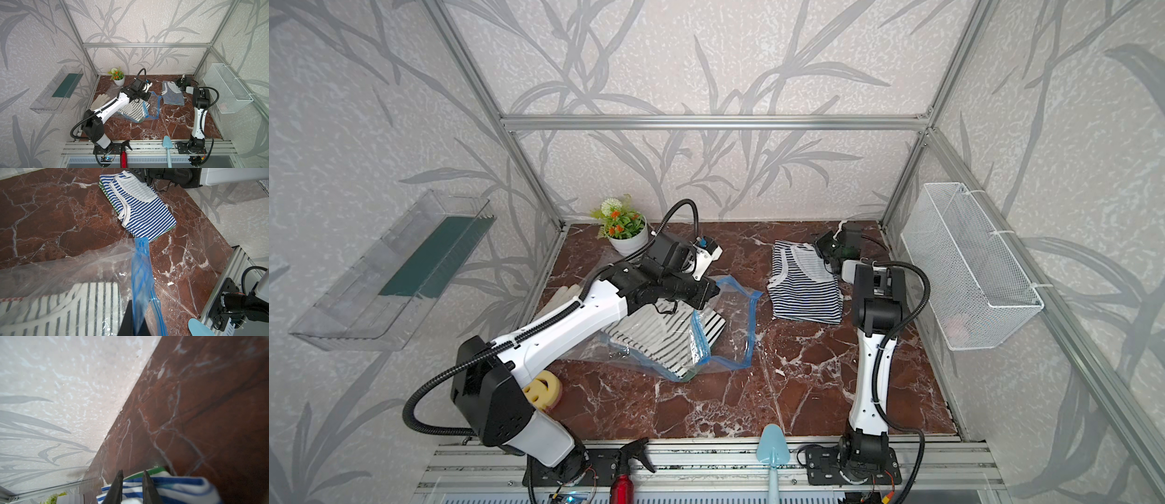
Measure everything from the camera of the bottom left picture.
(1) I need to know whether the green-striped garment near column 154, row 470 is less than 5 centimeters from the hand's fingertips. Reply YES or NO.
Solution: YES
